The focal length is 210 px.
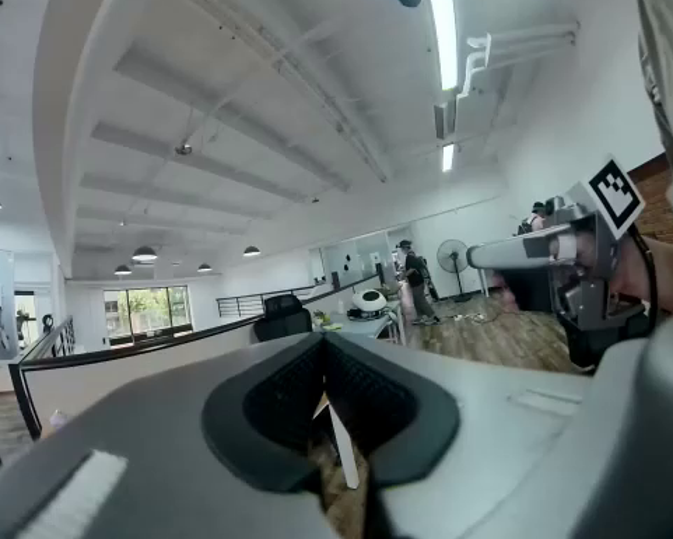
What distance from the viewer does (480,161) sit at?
446.2cm

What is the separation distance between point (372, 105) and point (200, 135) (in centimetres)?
285.2

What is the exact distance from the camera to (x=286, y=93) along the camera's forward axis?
7.246 feet

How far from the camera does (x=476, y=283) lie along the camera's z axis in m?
4.815

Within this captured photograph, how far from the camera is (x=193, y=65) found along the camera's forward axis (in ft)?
4.528

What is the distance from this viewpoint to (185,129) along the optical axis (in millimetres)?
2382

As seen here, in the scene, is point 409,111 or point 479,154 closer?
point 409,111

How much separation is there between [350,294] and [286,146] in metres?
2.932

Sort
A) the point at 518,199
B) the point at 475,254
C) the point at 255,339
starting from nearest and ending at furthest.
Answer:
the point at 475,254 → the point at 255,339 → the point at 518,199

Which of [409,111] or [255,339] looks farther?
[409,111]

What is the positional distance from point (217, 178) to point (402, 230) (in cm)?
489.9

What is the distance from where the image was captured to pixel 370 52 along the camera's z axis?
1.640m

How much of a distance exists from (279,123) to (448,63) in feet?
8.506

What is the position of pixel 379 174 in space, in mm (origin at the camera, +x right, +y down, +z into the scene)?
(1099, -2330, 4817)

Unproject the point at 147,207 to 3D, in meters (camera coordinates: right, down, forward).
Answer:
(-4.820, -1.396, 4.077)

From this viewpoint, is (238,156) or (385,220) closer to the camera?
(238,156)

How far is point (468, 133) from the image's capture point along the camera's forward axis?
130.02 inches

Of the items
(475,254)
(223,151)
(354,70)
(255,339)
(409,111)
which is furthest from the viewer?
(223,151)

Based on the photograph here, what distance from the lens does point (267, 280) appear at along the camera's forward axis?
7.026 m

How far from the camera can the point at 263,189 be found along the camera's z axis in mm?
4885

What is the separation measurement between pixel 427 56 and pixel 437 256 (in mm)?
4330

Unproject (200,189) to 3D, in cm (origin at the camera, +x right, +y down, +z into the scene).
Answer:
(-333.7, -186.8, 433.7)

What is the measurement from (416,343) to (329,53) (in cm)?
404.4
